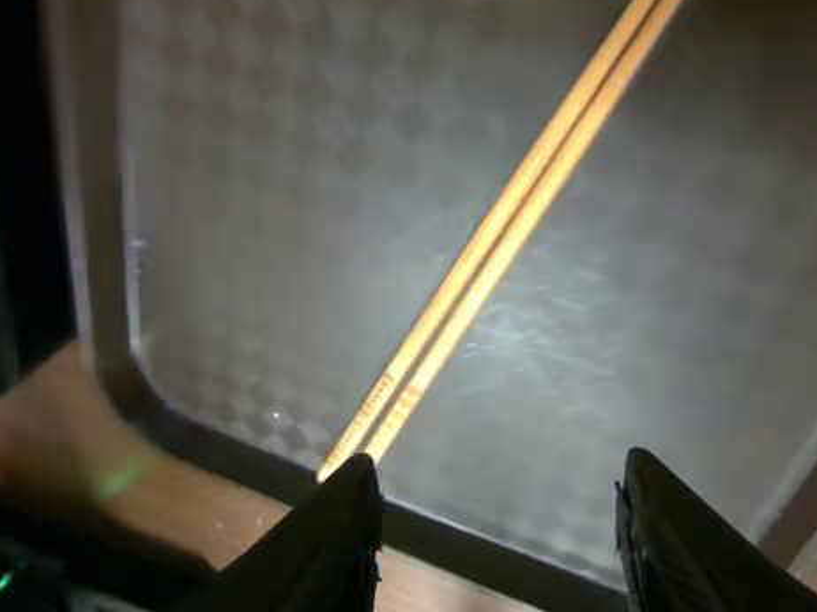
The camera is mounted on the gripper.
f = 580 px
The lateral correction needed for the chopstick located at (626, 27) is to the right.
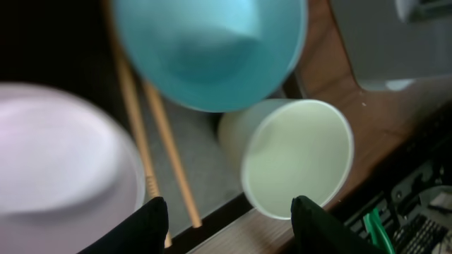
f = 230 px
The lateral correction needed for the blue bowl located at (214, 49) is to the left.
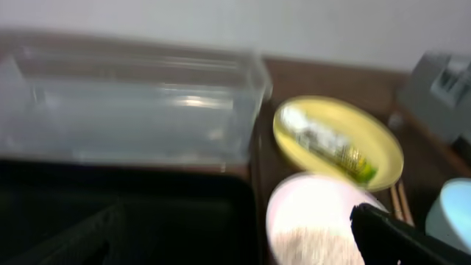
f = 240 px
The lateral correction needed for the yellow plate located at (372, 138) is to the right.
